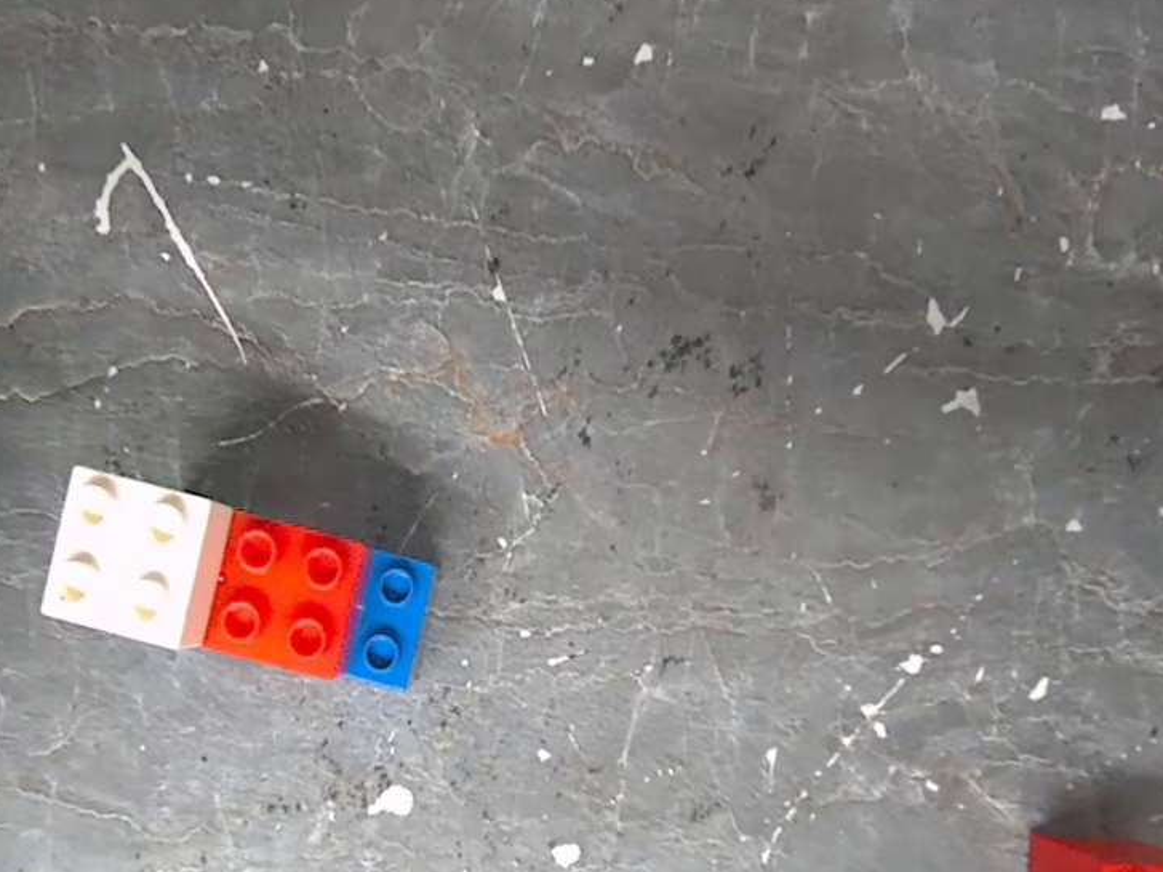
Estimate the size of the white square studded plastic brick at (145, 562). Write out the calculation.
Physical size ~ 3.5 cm
Edge pixels: (56, 540), (214, 580)
Size in the image = sqrt((214 - 56)**2 + (580 - 540)**2) = 163 px
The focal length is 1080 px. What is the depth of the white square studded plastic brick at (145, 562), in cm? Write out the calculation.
Distance = focal length * physical size / size in the image = 1080 * 3.5 / 163 = 23.2 cm
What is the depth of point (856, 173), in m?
0.31
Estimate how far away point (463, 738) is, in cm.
31.0
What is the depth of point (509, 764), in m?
0.31
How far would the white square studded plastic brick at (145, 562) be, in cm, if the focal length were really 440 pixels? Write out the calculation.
Distance = focal length * physical size / size in the image = 440 * 3.5 / 163 = 9.4 cm
